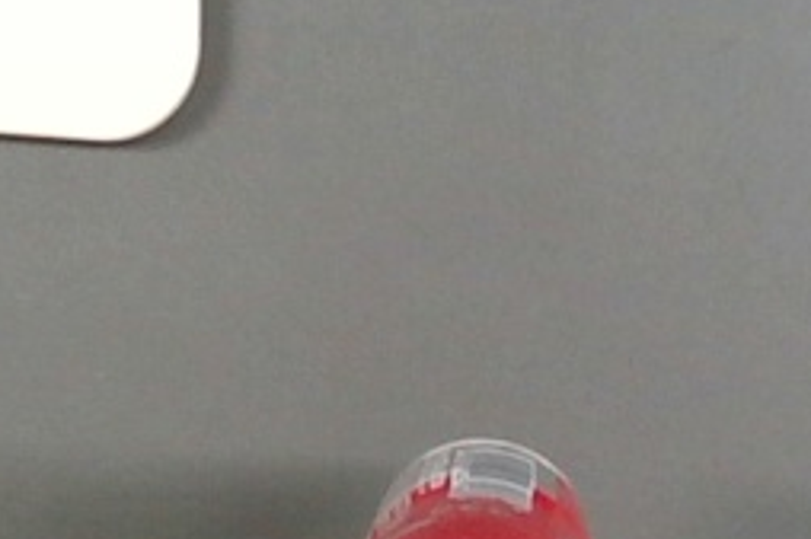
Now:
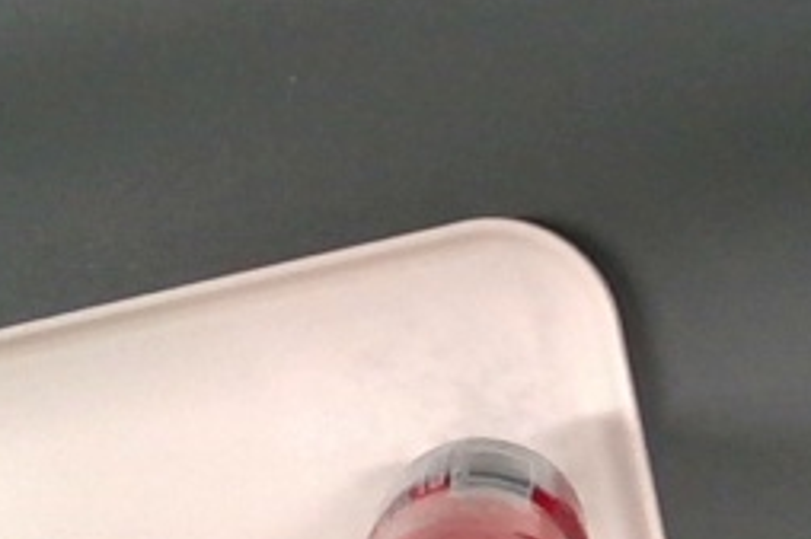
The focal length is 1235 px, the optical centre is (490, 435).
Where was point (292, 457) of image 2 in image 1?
out of view
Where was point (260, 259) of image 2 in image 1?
out of view
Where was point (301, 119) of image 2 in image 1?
out of view
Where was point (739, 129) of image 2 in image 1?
out of view
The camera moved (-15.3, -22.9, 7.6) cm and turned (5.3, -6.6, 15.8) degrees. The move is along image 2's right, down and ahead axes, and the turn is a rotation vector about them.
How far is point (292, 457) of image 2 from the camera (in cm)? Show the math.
Match in image 1: out of view, so can't triangulate
Estimated depth ~ 35.2 cm
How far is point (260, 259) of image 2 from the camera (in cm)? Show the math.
Match in image 1: out of view, so can't triangulate
Estimated depth ~ 34.4 cm
